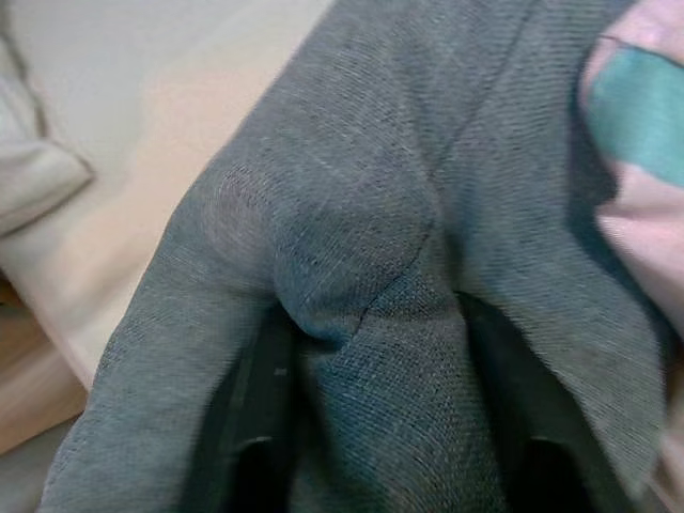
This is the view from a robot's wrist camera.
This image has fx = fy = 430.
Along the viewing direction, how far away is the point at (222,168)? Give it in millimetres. 99 mm
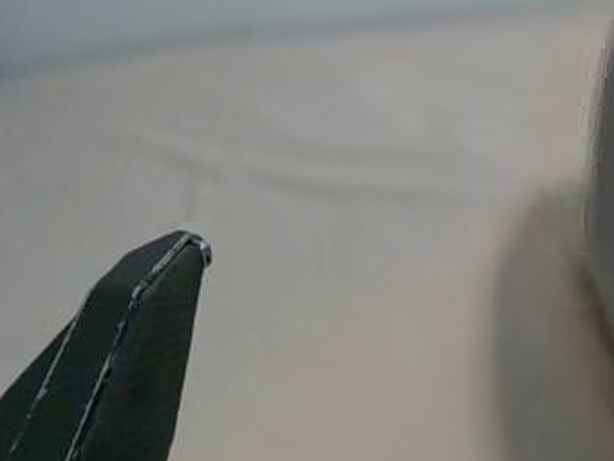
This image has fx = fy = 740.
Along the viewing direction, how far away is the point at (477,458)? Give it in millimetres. 360 mm
